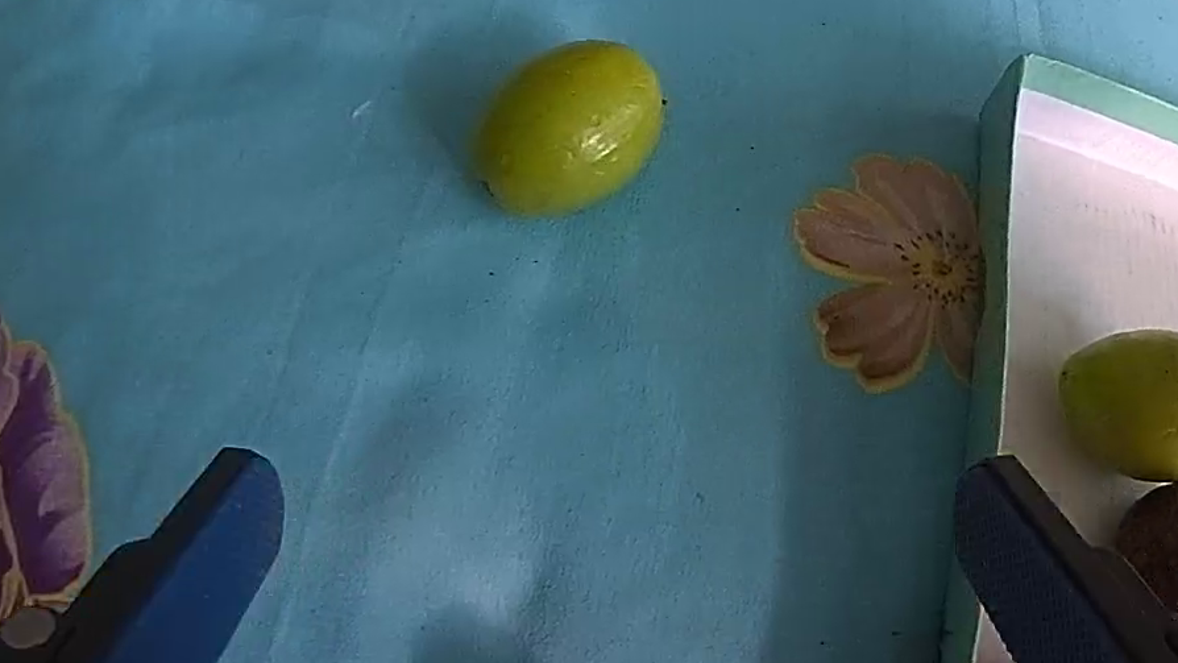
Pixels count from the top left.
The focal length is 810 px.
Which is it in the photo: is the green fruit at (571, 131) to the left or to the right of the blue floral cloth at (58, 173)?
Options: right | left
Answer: right
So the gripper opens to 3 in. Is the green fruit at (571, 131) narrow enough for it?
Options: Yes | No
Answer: Yes
